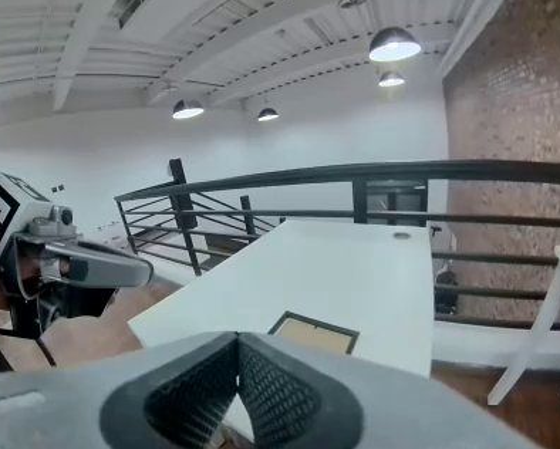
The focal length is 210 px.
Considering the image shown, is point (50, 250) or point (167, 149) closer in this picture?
point (50, 250)

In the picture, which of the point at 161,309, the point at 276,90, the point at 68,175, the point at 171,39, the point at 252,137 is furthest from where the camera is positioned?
the point at 252,137

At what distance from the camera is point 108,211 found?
3.033 m

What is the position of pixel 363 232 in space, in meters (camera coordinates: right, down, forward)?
(0.308, 0.028, 0.793)

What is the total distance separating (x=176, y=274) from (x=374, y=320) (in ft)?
6.832

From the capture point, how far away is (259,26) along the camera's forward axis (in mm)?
2071

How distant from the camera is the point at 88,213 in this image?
2.735m

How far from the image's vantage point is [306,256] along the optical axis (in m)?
0.685

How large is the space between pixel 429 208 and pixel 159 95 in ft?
21.910

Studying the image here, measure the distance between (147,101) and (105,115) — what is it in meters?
0.912

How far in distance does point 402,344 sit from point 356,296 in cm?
15.6

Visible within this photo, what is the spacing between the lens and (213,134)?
16.364 feet

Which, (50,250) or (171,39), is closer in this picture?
(50,250)

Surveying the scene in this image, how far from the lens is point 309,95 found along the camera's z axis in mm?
5269

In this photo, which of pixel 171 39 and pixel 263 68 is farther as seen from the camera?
pixel 263 68

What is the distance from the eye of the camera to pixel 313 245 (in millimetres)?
752

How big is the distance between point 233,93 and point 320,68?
2.192m

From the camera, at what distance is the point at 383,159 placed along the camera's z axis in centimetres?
514.8

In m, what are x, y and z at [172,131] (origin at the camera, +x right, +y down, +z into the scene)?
(-2.234, -2.026, 4.004)

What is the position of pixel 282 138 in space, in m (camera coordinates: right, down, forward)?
(0.108, -2.450, 5.947)

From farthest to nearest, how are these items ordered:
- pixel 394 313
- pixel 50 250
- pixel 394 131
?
1. pixel 394 131
2. pixel 394 313
3. pixel 50 250

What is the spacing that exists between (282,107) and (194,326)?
627.8 cm

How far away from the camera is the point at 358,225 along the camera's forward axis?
2.849 ft
